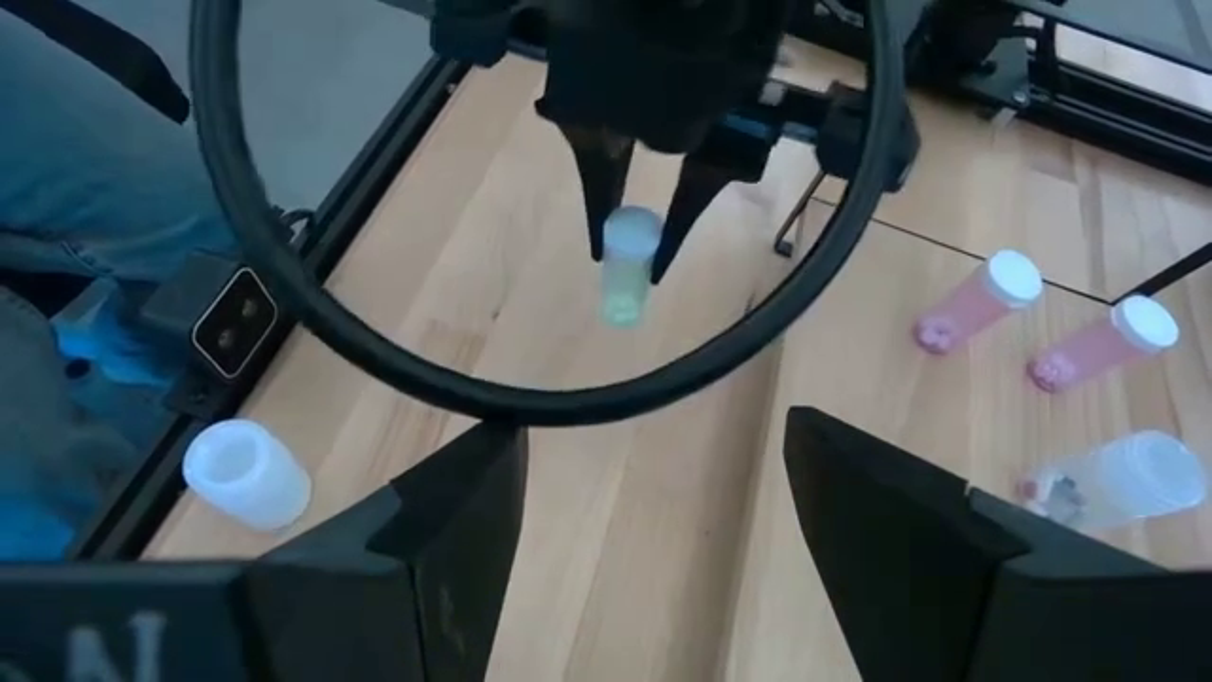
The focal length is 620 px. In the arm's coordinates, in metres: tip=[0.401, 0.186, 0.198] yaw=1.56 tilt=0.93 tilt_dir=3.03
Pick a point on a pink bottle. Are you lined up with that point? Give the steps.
Pink bottle: pixel (1133, 332)
Spot straight below the gripper: (563, 615)
Error right in the image ≈ 0.251 m
Error up in the image ≈ 0.112 m
Image right, in the arm's axes = (cos(yaw), sin(yaw)) = (cos(1.56), sin(1.56)) = (0.011, 1.000)
Image up, in the arm's axes = (-sin(yaw), cos(yaw)) = (-1.000, 0.011)
Move = error right × image right + error up × image up = 0.251 × (0.011, 1.000) + 0.112 × (-1.000, 0.011) = (-0.109, 0.252) m
Target = tip + move = (0.401, 0.186) + (-0.109, 0.252) = (0.292, 0.438) m
Length of the move = √((-0.109)² + 0.252²) = 0.275 m
Lined up (within 0.02 m)? 0.275 ≥ 0.02, so no
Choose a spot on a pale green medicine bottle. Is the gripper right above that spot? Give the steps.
Pale green medicine bottle: pixel (633, 224)
Spot straight below the gripper: (563, 615)
Error right in the image ≈ 0.014 m
Error up in the image ≈ 0.139 m
Image right, in the arm's axes = (cos(yaw), sin(yaw)) = (cos(1.56), sin(1.56)) = (0.011, 1.000)
Image up, in the arm's axes = (-sin(yaw), cos(yaw)) = (-1.000, 0.011)
Move = error right × image right + error up × image up = 0.014 × (0.011, 1.000) + 0.139 × (-1.000, 0.011) = (-0.139, 0.016) m
Target = tip + move = (0.401, 0.186) + (-0.139, 0.016) = (0.262, 0.202) m
Length of the move = √((-0.139)² + 0.016²) = 0.140 m
Lined up (within 0.02 m)? 0.140 ≥ 0.02, so no
